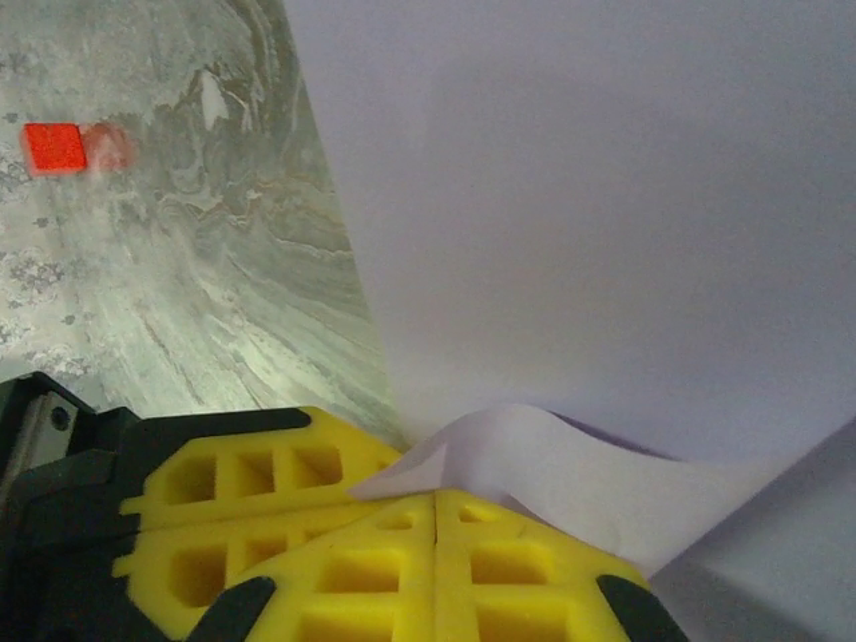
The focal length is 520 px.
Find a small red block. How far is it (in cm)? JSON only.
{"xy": [55, 153], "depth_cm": 35.0}
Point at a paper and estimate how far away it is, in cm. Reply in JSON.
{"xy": [639, 507], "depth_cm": 7.4}
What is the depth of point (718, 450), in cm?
7.2
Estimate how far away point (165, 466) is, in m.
0.106
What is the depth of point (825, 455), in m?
0.062
